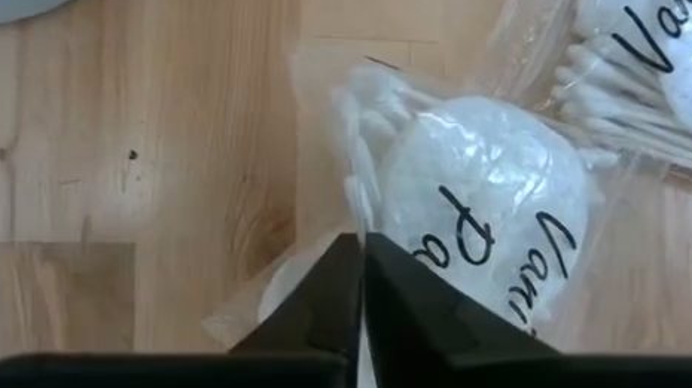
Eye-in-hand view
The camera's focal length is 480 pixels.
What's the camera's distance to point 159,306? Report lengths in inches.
5.1
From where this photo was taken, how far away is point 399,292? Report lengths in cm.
7.7
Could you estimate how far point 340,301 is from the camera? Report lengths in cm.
7.2
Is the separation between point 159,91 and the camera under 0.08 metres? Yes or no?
No.
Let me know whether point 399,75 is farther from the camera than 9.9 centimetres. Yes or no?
Yes.
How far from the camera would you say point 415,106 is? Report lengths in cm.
13.0
